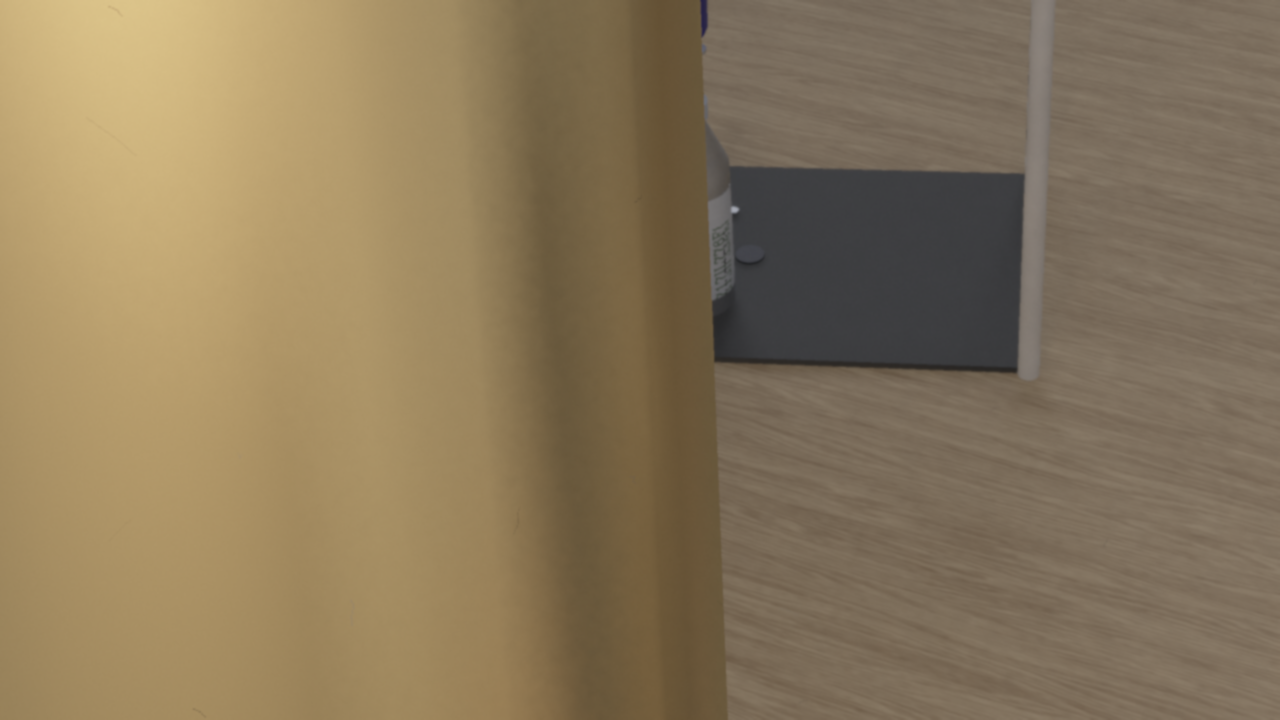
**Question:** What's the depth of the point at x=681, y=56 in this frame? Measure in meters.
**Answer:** 0.22 m, roughly.

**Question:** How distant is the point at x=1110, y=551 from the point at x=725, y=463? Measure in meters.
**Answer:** Estimated: 0.27 m.

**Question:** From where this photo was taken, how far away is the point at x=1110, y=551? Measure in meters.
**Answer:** Approximately 1.76 m.

